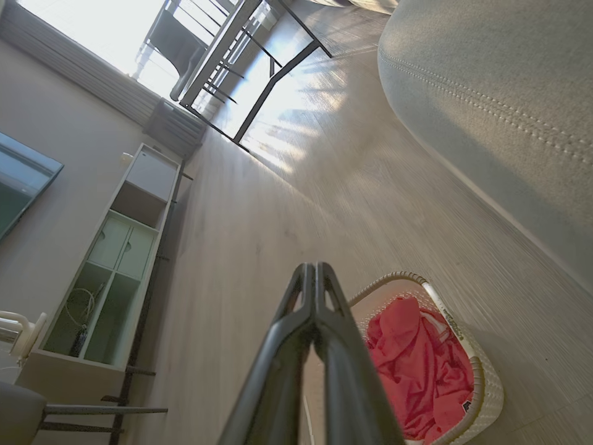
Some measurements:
Euclidean distance the point at [392, 78] to the point at [430, 263] (meters):
0.36
the point at [545, 273] z distance from camera (meters):
0.42
the point at [244, 202]/the point at [430, 263] farther from lens:
point at [244, 202]
the point at [392, 78] depth (meters):
0.37
nearest pick (the point at [280, 20], the point at [4, 304]):
point at [4, 304]
